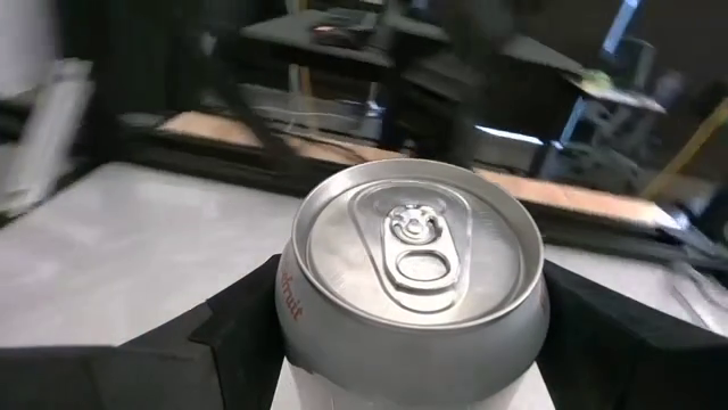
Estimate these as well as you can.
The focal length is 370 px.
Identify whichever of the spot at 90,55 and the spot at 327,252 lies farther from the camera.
The spot at 90,55.
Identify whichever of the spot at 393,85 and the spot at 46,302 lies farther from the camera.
The spot at 393,85.
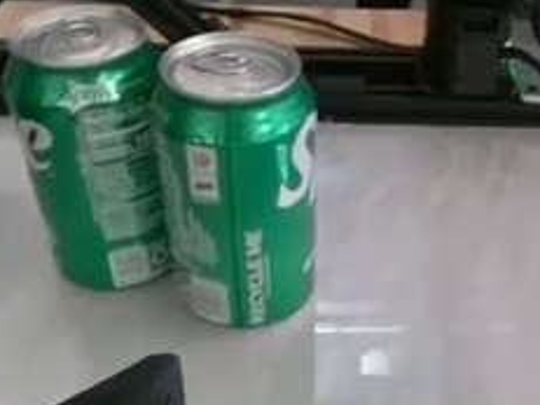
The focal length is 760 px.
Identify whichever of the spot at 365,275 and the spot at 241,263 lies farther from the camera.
The spot at 365,275.
